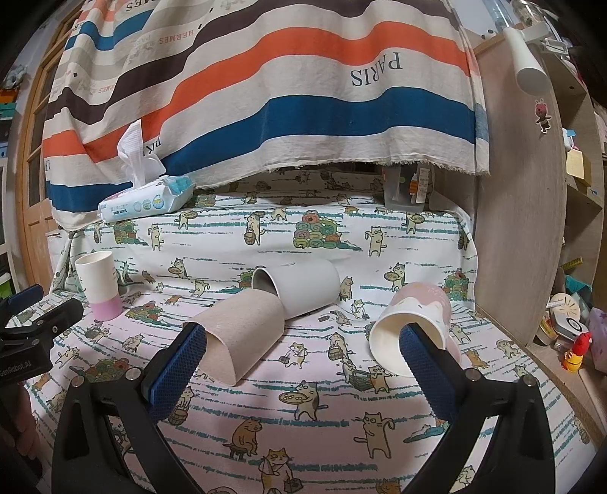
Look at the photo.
Measure how far the spot at (144, 338) and the spot at (263, 365) are from each other. Use centimeters.
=> Roughly 18.2 cm
Is the spot at (263, 365) or is the spot at (383, 104) the farther one from the camera?
=> The spot at (383, 104)
Give the depth of the spot at (439, 161) relative to the camera. Use centimeters.
=> Roughly 27.5 cm
Which sits closer to the camera, the spot at (329, 422) or the spot at (471, 363), in this frame?
=> The spot at (329, 422)
Along the viewing direction, how far away is the spot at (144, 338) in centimeters?
=> Roughly 25.9 cm
The spot at (312, 449) is how far from the spot at (439, 161) in centimeters?
=> Roughly 37.1 cm
Tell me the distance from the viewpoint to the spot at (312, 449). Use centimeters.
=> Roughly 13.5 cm
